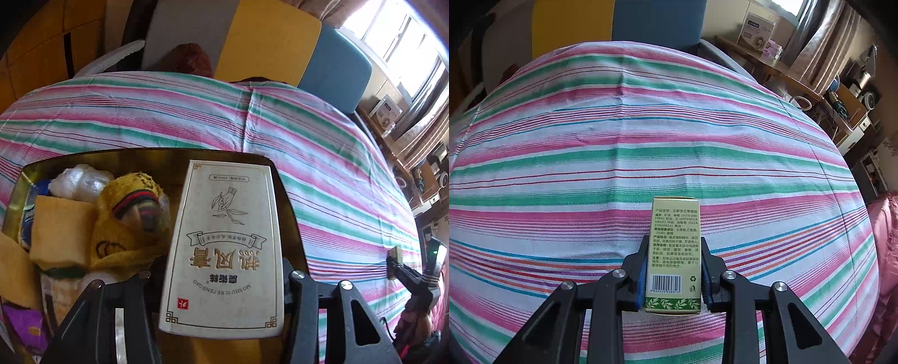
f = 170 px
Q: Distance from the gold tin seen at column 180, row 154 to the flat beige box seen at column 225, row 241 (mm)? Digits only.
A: 87
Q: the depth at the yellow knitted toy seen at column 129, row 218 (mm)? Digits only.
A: 94
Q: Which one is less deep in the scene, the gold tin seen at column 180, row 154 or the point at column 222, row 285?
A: point at column 222, row 285
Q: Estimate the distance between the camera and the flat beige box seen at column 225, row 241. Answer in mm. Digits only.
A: 87
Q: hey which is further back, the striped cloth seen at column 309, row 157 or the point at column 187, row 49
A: point at column 187, row 49
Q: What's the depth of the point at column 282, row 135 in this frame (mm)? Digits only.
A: 270
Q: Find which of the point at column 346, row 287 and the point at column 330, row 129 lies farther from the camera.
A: point at column 330, row 129
